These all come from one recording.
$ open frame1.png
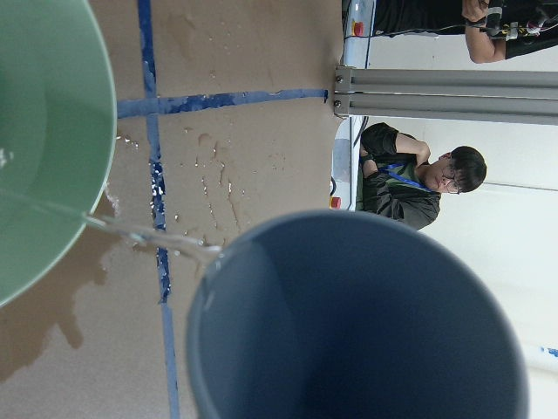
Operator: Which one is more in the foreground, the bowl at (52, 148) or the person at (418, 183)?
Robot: The bowl.
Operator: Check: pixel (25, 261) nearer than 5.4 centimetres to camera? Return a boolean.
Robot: False
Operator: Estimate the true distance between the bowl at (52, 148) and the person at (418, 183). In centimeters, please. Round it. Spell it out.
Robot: One hundred eighty-two centimetres.
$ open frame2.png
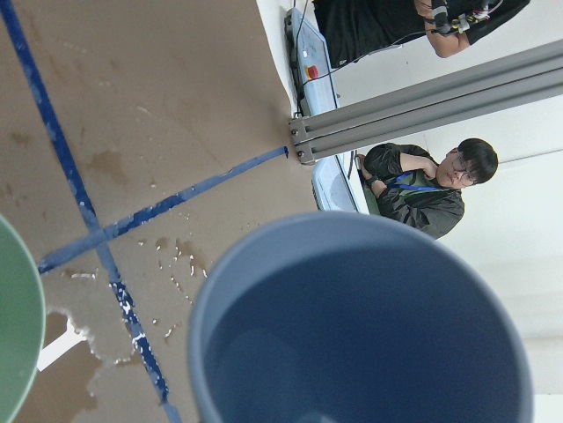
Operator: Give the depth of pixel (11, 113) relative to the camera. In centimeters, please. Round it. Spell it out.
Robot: Twenty-four centimetres.
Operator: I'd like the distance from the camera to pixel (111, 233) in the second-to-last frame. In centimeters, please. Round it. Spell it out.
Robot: Twenty-two centimetres.
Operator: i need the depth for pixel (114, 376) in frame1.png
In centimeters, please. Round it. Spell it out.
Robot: Twenty-four centimetres.
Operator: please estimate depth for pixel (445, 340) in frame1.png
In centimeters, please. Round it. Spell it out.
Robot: Fifteen centimetres.
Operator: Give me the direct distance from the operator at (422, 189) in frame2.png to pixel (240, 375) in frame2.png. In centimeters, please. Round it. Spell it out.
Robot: One hundred seventy-eight centimetres.
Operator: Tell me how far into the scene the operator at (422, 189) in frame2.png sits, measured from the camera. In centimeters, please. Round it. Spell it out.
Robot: One hundred eighty-one centimetres.
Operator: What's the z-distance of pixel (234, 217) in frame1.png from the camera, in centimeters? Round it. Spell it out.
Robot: Thirty-five centimetres.
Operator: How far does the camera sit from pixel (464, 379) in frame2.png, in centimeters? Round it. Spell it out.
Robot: Thirteen centimetres.
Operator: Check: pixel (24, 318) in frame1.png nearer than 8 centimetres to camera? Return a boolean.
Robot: False
